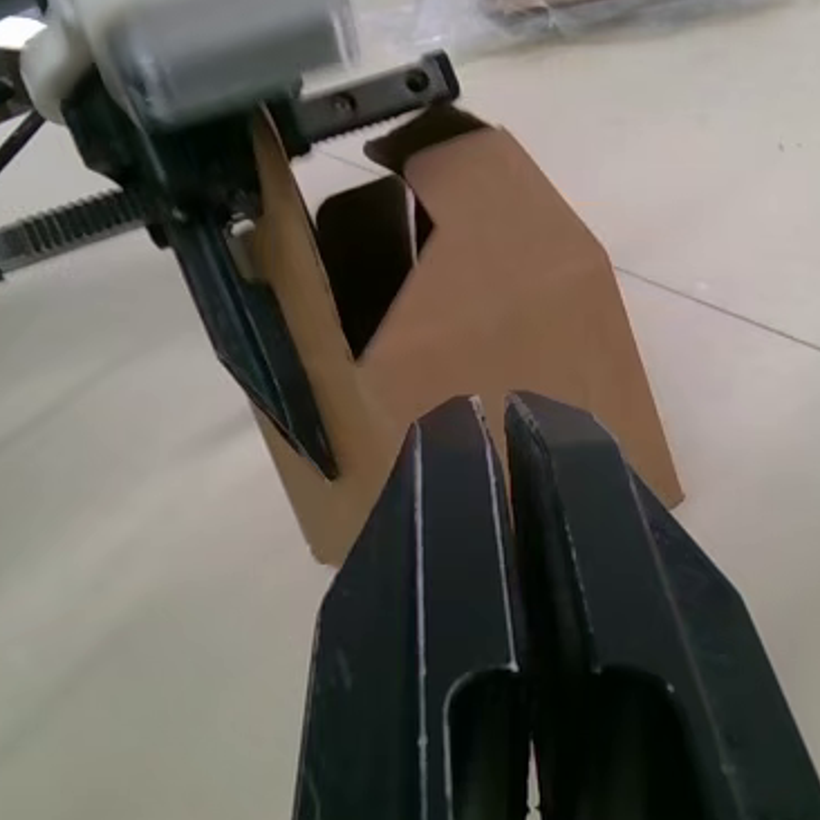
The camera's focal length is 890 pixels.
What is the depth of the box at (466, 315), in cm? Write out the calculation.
True size ≈ 8.0 cm
Edge pixels: (296, 345), (616, 289)
Size in the image = √((616 − 296)² + (345 − 289)²) = 325 px
Depth = focal length × true size / size in the image = 890 × 8.0 / 325 = 21.9 cm
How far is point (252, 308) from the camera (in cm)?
20.4
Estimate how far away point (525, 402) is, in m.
0.09
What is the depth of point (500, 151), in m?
0.23
